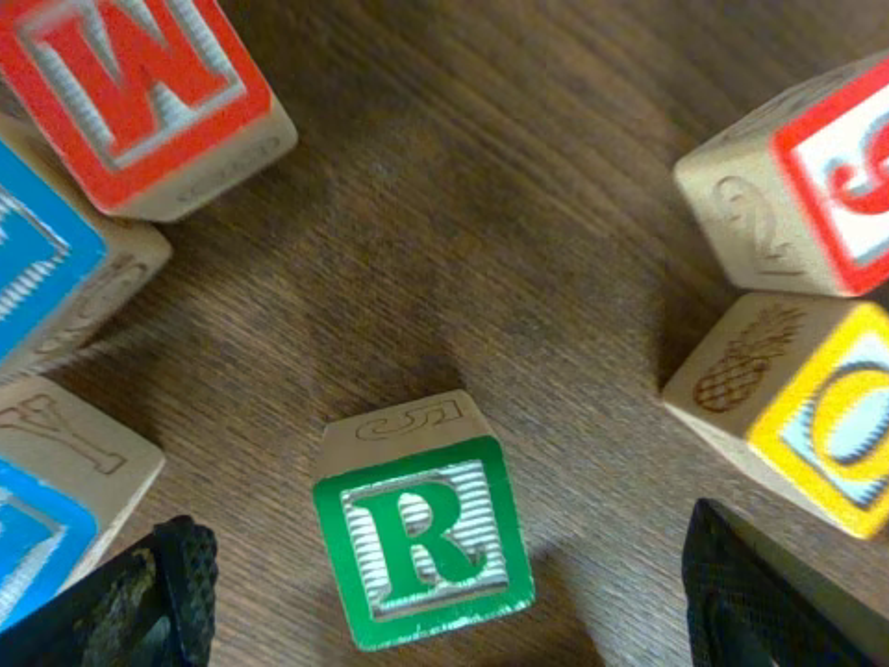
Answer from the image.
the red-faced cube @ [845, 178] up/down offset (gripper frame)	Up 5cm
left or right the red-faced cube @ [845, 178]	Right
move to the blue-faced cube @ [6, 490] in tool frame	Left 6cm, up 1cm, back 0cm
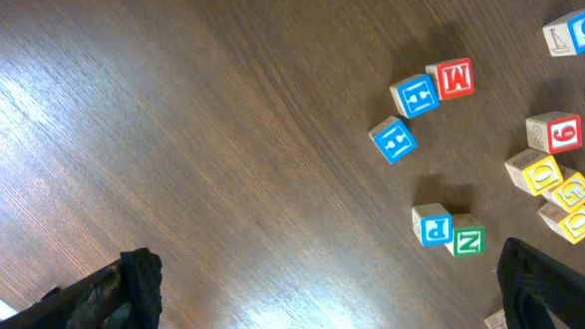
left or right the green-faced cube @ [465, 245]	Right
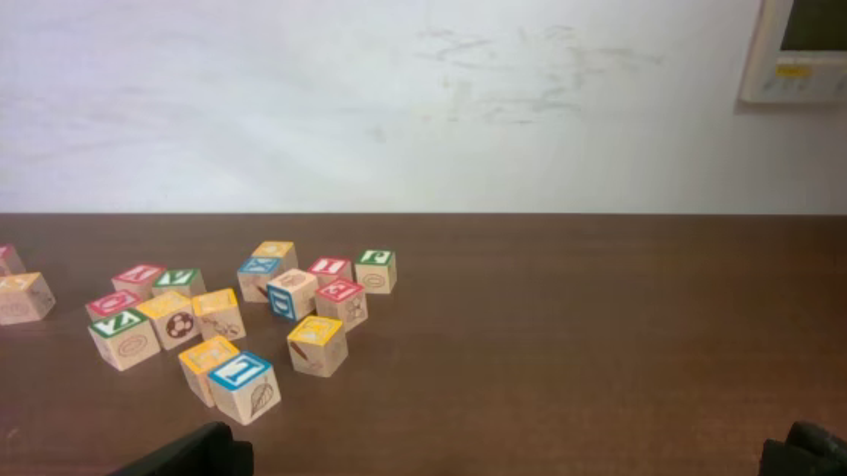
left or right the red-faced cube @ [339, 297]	Left
